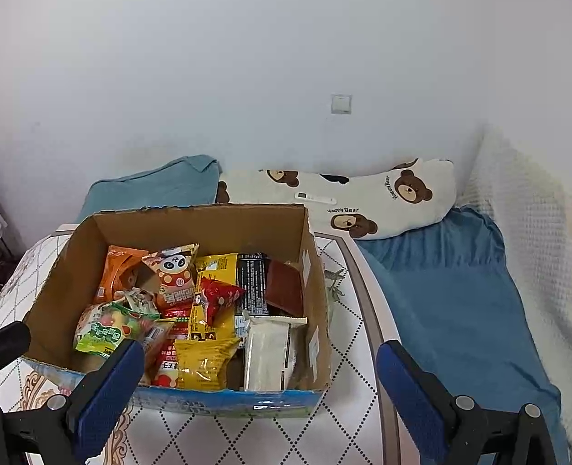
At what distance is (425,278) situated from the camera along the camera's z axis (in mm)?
875

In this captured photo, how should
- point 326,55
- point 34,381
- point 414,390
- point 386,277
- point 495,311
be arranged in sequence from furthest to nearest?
1. point 326,55
2. point 495,311
3. point 386,277
4. point 34,381
5. point 414,390

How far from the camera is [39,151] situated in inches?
42.46

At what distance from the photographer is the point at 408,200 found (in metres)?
1.030

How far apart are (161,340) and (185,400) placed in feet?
0.377

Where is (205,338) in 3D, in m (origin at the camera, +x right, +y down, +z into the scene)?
(-0.096, 0.127, 0.314)

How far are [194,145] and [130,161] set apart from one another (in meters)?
0.344

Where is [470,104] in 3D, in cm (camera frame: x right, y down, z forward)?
(85.2, -60.5, 99.2)

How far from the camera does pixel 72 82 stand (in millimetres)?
898

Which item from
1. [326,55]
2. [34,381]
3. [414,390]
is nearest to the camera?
[414,390]

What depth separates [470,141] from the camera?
1.095 meters

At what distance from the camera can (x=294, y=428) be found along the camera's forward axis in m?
0.255

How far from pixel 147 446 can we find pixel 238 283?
0.240 m

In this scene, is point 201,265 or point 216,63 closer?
point 201,265

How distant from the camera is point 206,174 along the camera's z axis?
1.159 meters

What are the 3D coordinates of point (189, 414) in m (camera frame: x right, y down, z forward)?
(-0.106, 0.205, 0.258)

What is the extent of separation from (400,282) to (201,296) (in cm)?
72.9

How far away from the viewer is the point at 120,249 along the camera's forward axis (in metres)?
0.394

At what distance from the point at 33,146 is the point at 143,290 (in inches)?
59.30

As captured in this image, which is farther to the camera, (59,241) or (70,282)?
(59,241)

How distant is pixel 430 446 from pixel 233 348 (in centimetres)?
24.9

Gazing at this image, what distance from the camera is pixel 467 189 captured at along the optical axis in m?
1.181

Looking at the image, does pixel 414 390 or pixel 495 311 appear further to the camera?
pixel 495 311
